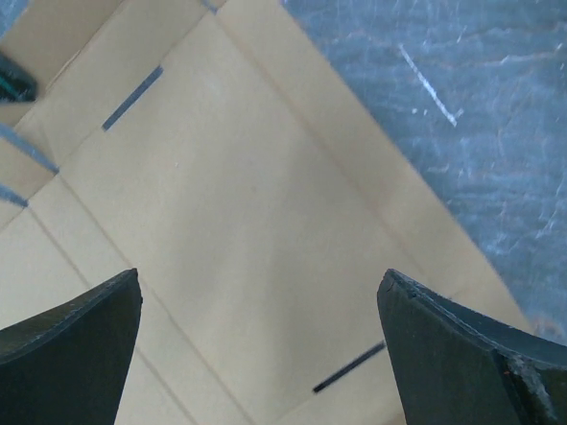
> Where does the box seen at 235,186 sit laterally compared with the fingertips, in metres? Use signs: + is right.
-0.015
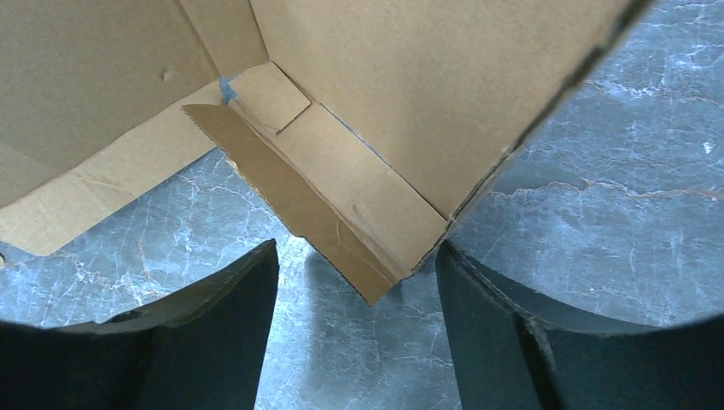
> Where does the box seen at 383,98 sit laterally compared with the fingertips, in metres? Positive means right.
0.010
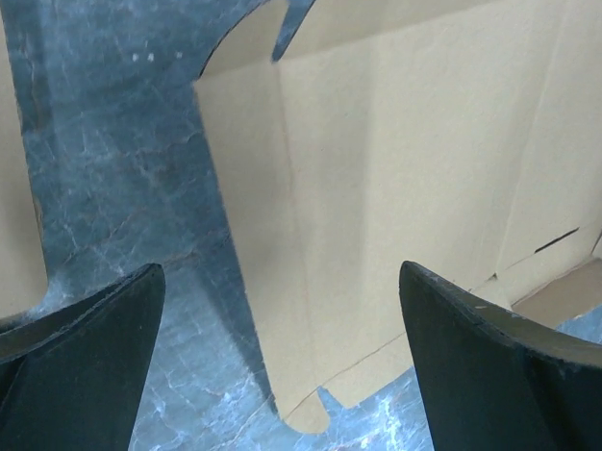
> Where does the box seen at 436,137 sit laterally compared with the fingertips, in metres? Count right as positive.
0.075
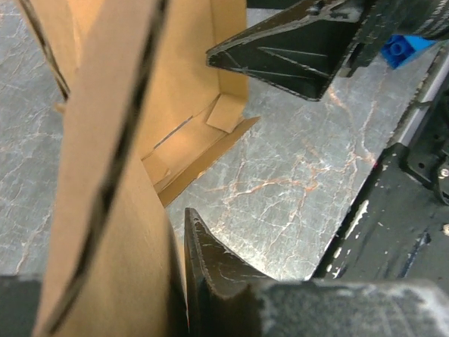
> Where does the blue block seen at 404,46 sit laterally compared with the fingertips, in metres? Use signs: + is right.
0.246
